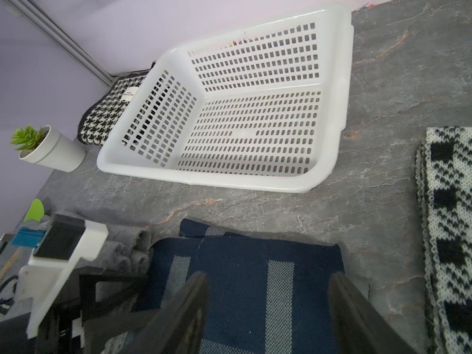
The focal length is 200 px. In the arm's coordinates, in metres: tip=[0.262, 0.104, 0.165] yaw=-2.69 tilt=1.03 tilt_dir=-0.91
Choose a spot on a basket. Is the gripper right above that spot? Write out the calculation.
Basket: at (232, 117)
Where the gripper would land: (308, 294)
Error right in the picture ≈ -0.118 m
Error up in the picture ≈ 0.276 m
Picture right, in the arm's axes = (cos(yaw), sin(yaw)) = (cos(-2.69), sin(-2.69)) = (-0.900, -0.436)
Picture up, in the arm's axes = (-sin(yaw), cos(yaw)) = (0.436, -0.900)
Move = error right × picture right + error up × picture up = -0.118 × (-0.900, -0.436) + 0.276 × (0.436, -0.900) = (0.227, -0.197) m
Goal = tip + move = (0.262, 0.104) + (0.227, -0.197) = (0.489, -0.093) m
Distance to move = √(0.227² + (-0.197)²) = 0.301 m
Lined up (within 0.02 m)? 0.301 ≥ 0.02, so no
